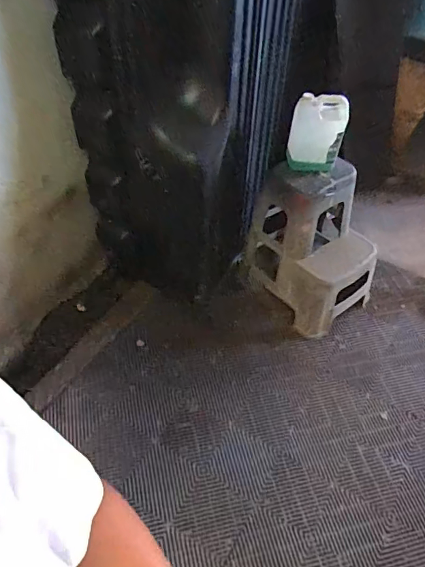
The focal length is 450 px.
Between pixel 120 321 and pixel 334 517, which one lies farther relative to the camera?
pixel 120 321

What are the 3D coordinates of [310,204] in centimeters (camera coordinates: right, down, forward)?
(40.3, -32.7, 187.5)

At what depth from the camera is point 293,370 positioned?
73.31 inches

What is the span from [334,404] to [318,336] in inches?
12.75

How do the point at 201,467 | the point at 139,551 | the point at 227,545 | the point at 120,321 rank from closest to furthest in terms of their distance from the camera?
1. the point at 139,551
2. the point at 227,545
3. the point at 201,467
4. the point at 120,321

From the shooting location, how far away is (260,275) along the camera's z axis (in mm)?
2009

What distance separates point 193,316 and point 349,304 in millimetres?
679

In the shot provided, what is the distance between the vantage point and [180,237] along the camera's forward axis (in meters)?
2.073

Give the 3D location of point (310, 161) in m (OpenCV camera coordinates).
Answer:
(0.383, -0.477, 1.782)

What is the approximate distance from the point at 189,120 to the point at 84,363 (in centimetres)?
103.7

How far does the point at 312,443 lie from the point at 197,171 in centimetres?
109.7

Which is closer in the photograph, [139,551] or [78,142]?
[139,551]

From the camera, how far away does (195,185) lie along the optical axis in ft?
5.850

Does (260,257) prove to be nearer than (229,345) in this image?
No

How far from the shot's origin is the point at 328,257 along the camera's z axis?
1932 millimetres

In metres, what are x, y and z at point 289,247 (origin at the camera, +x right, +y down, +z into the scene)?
(0.312, -0.144, 1.834)

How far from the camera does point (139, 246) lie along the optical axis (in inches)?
83.65

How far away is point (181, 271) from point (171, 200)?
411mm

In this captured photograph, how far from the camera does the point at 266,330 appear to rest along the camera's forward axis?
6.439 feet

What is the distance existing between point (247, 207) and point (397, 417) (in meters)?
1.050

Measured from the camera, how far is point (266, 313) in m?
1.991

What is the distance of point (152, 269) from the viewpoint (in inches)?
86.34

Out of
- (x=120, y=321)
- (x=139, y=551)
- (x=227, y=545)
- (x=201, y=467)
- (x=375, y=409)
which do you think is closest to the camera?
(x=139, y=551)
